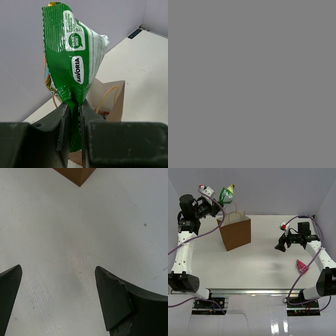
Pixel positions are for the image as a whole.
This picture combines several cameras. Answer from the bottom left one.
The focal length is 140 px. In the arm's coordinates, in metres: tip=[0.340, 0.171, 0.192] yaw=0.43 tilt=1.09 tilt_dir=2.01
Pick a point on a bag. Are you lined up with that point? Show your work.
Bag: pixel (76, 175)
Spot straight below the gripper: (62, 276)
Gap right in the image: about 0.031 m
Gap up in the image: about 0.238 m
Image right, in the arm's axes = (cos(yaw), sin(yaw)) = (cos(0.43), sin(0.43)) = (0.909, 0.417)
Image up, in the arm's axes = (-sin(yaw), cos(yaw)) = (-0.417, 0.909)
Move = gap right * image right + gap up * image up = 0.031 * (0.909, 0.417) + 0.238 * (-0.417, 0.909) = (-0.071, 0.229) m
New position = tip + move = (0.340, 0.171) + (-0.071, 0.229) = (0.269, 0.400) m
Distance to move = sqrt((-0.071)^2 + 0.229^2) = 0.240 m
Lined up (within 0.02 m)? 0.240 >= 0.02, so no
